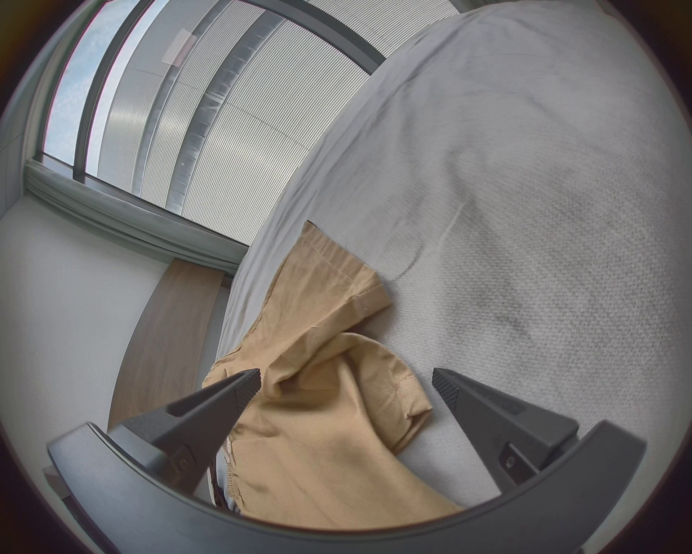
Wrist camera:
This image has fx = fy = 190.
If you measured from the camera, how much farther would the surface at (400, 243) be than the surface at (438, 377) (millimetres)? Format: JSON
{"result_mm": 57}
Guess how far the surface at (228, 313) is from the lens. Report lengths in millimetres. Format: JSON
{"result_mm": 829}
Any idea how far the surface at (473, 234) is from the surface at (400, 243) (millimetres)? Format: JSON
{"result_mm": 54}
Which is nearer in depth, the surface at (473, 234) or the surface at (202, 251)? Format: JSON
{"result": "surface at (473, 234)"}
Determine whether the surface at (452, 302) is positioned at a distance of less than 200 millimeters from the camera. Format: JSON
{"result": true}
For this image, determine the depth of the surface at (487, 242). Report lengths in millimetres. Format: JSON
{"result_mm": 86}
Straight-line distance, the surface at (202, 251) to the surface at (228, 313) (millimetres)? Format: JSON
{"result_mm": 538}
